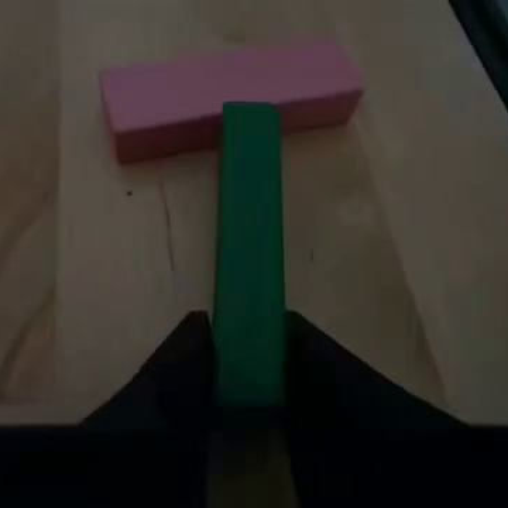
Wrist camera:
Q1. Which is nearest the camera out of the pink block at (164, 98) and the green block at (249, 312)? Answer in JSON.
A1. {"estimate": "green block"}

